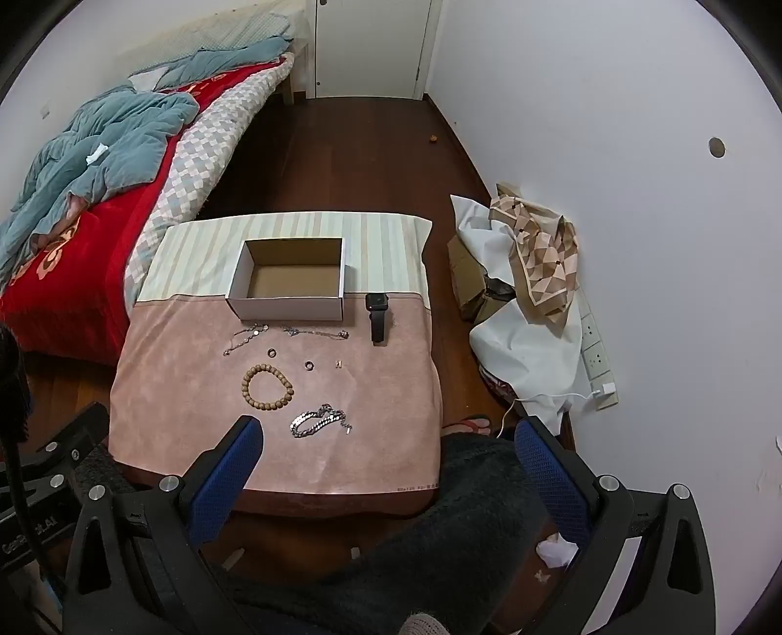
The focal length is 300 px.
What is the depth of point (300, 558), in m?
0.613
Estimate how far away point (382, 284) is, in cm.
50.3
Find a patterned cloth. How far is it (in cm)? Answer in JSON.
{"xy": [205, 148], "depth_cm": 64.0}
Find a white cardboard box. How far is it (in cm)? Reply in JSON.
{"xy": [283, 279], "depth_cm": 48.4}
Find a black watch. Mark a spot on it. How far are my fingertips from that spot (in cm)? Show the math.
Where the fingertips would meet: at (391, 415), depth ~ 12.9 cm
Black watch: at (376, 301), depth ~ 43.7 cm
Forward = object depth - fingertip depth = 43.7 - 12.9 = 30.8 cm
Right of the fingertips ~ -1.9 cm
Down from the fingertips ~ -8.1 cm
Distance = sqrt(forward**2 + right**2 + down**2) = sqrt(30.8**2 + (-1.9)**2 + (-8.1)**2) = 31.9 cm
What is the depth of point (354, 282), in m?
0.499
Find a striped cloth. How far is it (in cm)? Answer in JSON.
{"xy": [196, 259], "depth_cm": 48.9}
